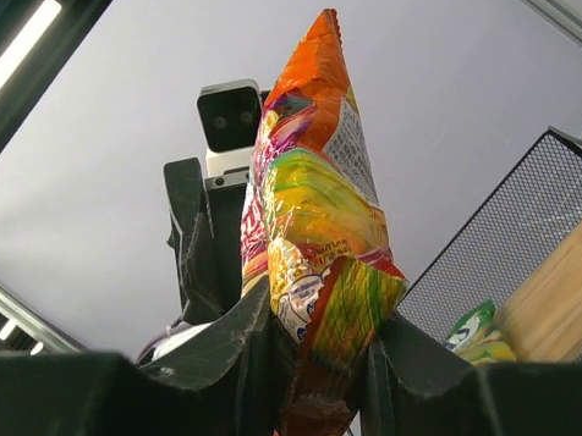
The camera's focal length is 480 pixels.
How much distance separates the camera from pixel (62, 26) in inches?

Pixel (62, 26) appears at a camera distance of 112.2 inches.

Can you tell how far pixel (73, 27) is from the camera in inches?

Pixel (73, 27) has a depth from the camera of 112.1 inches.

how far apart pixel (549, 200) and pixel (73, 27)
In inches, please.

Between pixel (549, 200) and pixel (73, 27), the distance is 119.2 inches.

Compare the depth of pixel (549, 200) and pixel (162, 239); which is closer to the camera?

The nearer to the camera, of pixel (549, 200) and pixel (162, 239), is pixel (549, 200).

